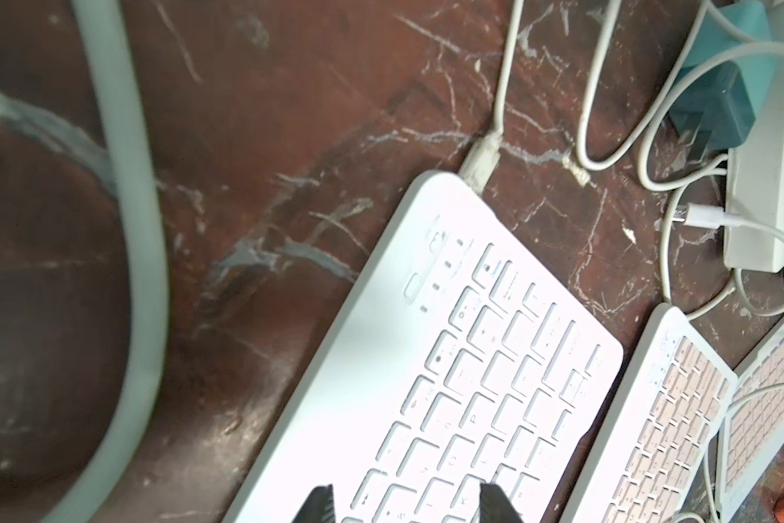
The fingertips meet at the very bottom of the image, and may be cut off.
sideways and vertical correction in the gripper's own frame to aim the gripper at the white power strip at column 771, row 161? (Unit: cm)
It's 19.7 cm right and 4.1 cm up in the gripper's frame.
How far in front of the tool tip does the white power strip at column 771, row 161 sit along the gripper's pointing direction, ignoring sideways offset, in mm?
Looks like 155 mm.
